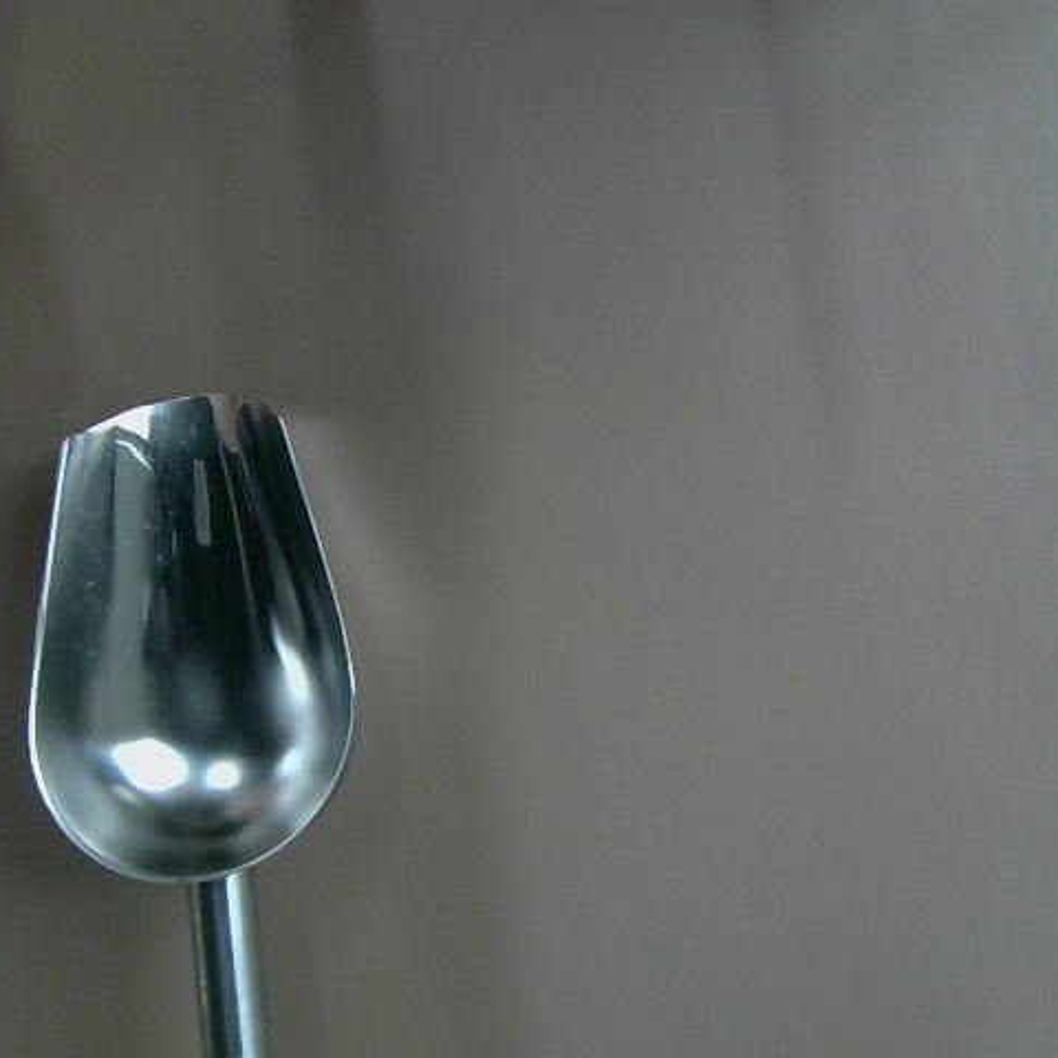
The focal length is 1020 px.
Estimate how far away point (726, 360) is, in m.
0.332
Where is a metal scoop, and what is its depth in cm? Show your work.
Position in the image: (188, 682)
Opposite edges: (29, 726), (353, 726)
Size in the image = 353 − 29 = 324 px
True size ≈ 9.3 cm
Depth = focal length × true size / size in the image = 1020 × 9.3 / 324 = 29.3 cm
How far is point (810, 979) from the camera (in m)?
0.344
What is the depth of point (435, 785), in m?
0.340
